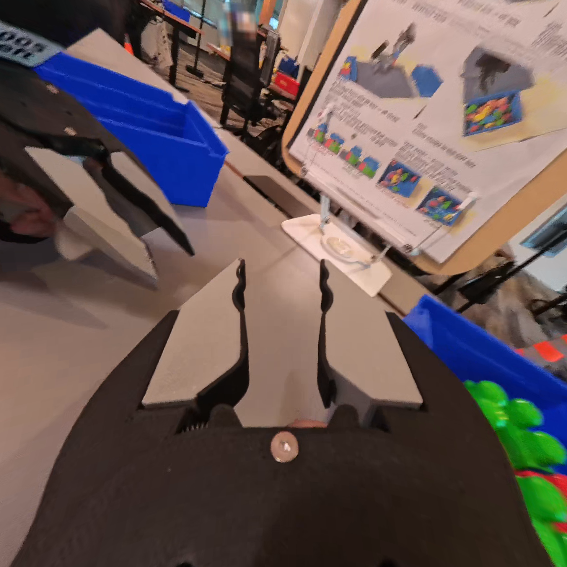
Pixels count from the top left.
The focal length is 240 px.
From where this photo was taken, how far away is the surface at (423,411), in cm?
roughly 6.0 cm

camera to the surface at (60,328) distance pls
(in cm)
roughly 19.7 cm

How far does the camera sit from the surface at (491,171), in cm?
roughly 27.3 cm

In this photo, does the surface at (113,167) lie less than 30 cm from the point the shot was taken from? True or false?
true

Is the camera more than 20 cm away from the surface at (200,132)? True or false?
true

